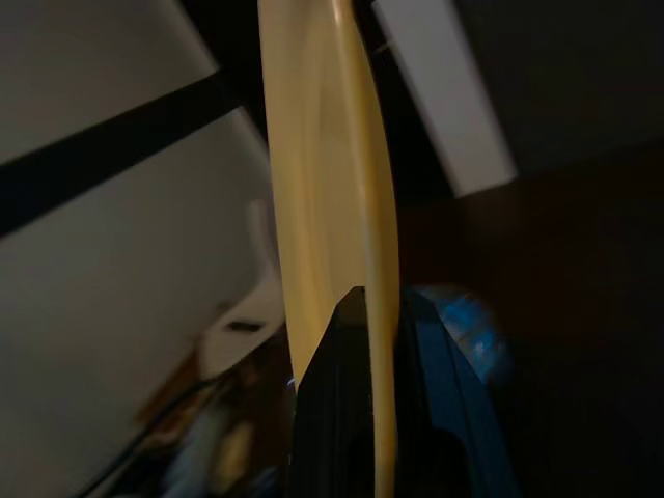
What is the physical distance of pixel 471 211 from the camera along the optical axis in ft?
2.638

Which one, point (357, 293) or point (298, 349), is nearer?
point (357, 293)

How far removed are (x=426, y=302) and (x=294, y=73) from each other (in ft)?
0.387

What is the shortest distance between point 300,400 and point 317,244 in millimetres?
129

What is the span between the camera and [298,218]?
207mm

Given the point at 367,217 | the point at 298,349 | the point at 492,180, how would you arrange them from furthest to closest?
the point at 492,180 → the point at 298,349 → the point at 367,217

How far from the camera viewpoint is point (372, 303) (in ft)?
0.229

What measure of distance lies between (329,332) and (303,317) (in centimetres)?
12.9

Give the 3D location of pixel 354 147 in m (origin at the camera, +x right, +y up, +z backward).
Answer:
(0.003, 0.015, -0.066)

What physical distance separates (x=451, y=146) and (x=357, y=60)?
0.816 m

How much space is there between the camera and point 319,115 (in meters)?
0.160

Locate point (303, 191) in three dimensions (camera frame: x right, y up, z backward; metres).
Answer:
(-0.014, 0.025, -0.199)

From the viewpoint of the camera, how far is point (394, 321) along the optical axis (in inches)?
2.87

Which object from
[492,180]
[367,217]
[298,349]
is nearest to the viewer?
[367,217]

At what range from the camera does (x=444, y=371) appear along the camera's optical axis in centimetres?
6.9

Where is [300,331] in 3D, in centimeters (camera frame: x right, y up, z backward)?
(-1.6, -4.3, -20.8)

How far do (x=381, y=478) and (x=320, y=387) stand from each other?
1.6 cm

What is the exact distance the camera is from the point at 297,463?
2.38 inches

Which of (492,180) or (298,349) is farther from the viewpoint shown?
(492,180)

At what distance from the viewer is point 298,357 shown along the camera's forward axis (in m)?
0.207

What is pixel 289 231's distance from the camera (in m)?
0.213
